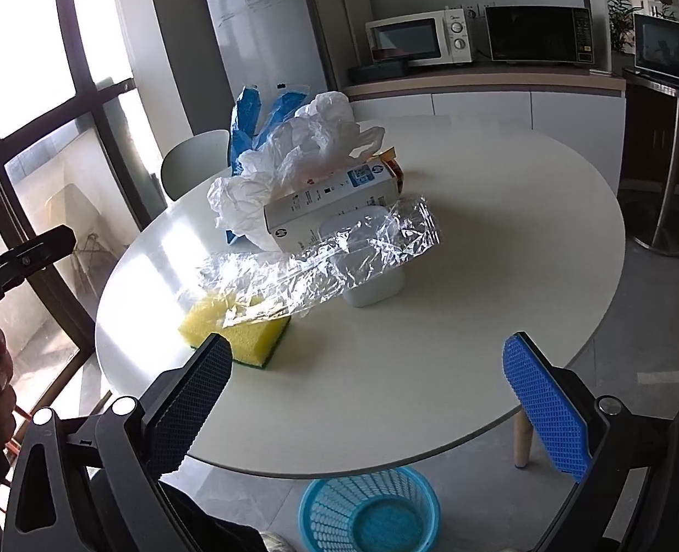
Query: How far away from the viewer does the point at (200, 400) sit? In centimeters, please. No need to be exact.
Result: 9 centimeters
Query: distance from camera to the point at (305, 191)? In centimeters, please. No need to be exact.
Result: 29 centimeters
Query: Compare the depth of the point at (633, 246) and the point at (542, 411); which is closer to the camera?
Result: The point at (542, 411)
Query: Is the point at (270, 20) located more distant from the camera compared to the point at (630, 335)? Write 1 for yes and 0 for no.
Result: 1
Query: camera to the point at (502, 429) distance pls
In centimeters, please. No need to be exact.
Result: 80 centimeters
Query: The point at (200, 400) and the point at (305, 191): distance? In centimeters, please. No need to be exact.
Result: 23 centimeters
